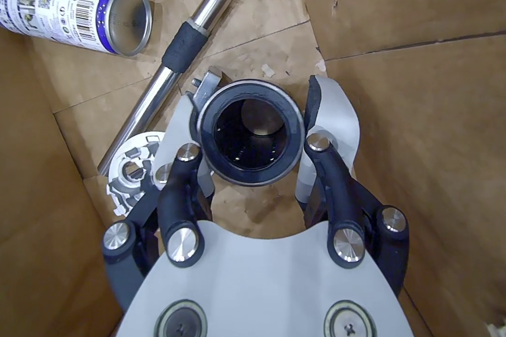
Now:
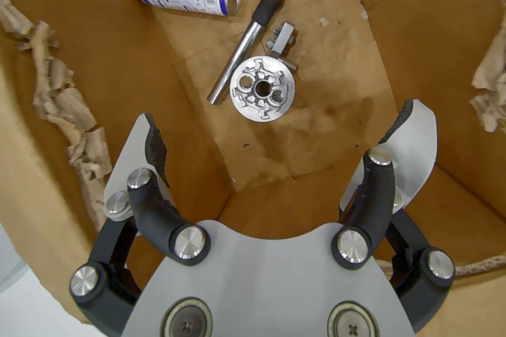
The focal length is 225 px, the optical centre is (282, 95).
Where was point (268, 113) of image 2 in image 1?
hidden
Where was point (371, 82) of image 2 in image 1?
hidden
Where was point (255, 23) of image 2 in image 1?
[165, 66]
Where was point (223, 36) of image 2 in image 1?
[126, 79]
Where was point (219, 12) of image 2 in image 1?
[102, 49]
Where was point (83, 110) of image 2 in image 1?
out of view
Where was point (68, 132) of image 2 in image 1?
out of view
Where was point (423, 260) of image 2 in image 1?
on the gripper
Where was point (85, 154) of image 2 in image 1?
out of view
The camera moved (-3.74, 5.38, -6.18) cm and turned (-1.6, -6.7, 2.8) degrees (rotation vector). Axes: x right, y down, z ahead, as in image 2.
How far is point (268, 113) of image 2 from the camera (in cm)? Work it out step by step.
Same point in image 1: hidden, so can't triangulate
Estimated depth ≈ 20.0 cm
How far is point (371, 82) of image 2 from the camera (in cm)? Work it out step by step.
Same point in image 1: hidden, so can't triangulate
Estimated depth ≈ 23.7 cm
